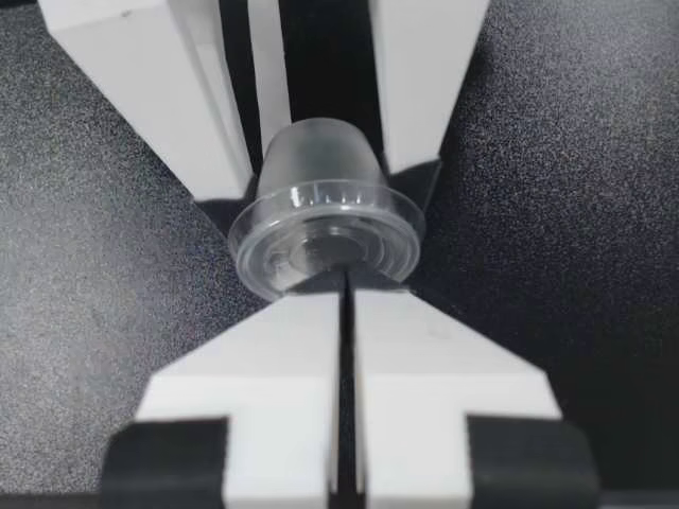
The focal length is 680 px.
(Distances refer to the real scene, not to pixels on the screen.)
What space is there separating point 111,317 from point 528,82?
13.2 cm

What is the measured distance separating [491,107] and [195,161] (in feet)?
0.301

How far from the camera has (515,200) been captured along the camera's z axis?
7.16 inches

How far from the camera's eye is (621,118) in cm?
18.4

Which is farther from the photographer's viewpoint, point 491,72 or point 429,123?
point 491,72

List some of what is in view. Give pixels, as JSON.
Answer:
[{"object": "lid", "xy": [324, 247]}]

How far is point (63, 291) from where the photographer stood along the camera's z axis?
18.7cm

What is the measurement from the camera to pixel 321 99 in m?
0.192

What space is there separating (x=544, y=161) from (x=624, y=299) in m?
0.042

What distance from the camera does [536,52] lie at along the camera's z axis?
0.190m

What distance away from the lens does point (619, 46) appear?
0.618 ft

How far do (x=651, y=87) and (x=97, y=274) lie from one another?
6.35 inches

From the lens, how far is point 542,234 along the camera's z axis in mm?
180

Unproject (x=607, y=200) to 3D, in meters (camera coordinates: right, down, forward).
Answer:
(0.072, -0.017, 0.180)

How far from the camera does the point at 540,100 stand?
187mm

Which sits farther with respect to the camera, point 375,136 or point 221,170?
point 375,136

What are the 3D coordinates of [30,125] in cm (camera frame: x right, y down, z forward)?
(-8.9, -4.1, 19.7)
